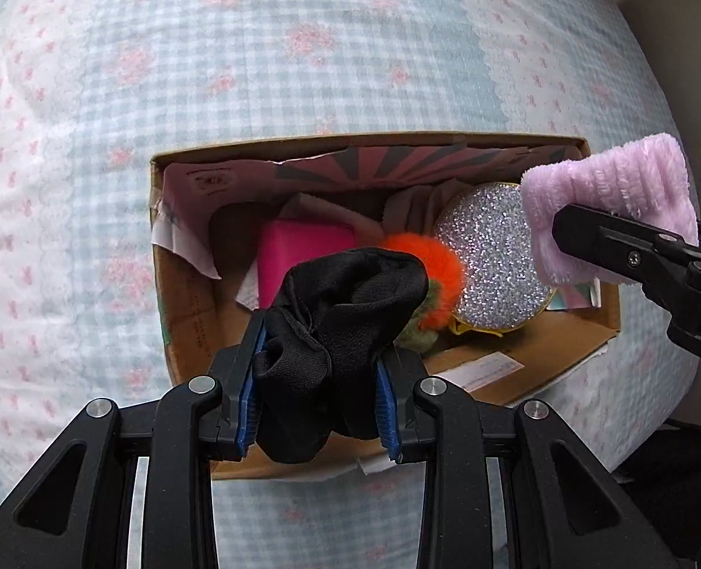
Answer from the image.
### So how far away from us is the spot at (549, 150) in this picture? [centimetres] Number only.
23.0

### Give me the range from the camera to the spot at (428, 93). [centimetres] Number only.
28.7

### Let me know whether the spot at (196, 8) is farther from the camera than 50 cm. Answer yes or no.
no

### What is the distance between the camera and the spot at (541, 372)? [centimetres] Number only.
20.9

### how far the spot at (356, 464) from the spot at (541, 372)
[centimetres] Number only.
13.5

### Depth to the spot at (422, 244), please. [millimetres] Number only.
231

